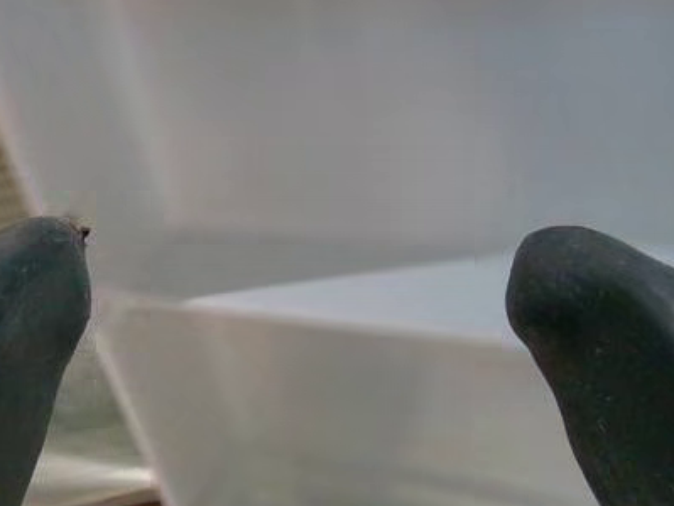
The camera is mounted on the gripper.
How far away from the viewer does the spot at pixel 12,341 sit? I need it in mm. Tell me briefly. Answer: In camera coordinates, the spot at pixel 12,341 has a depth of 71 mm.
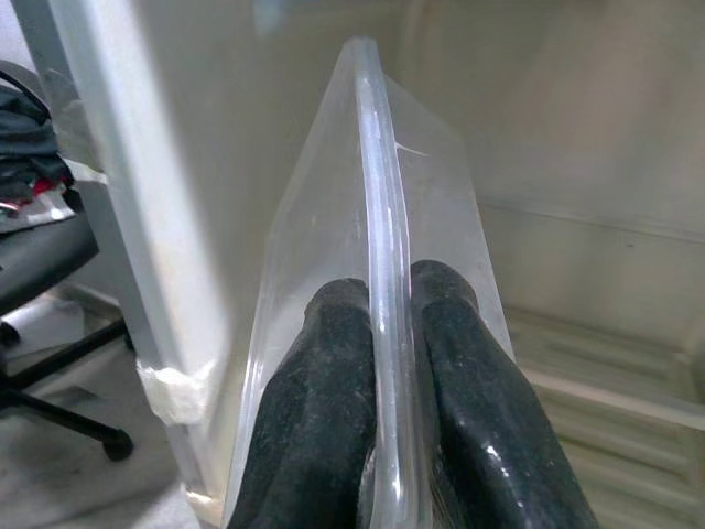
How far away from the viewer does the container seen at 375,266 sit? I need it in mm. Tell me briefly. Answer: In camera coordinates, the container seen at 375,266 has a depth of 82 mm.
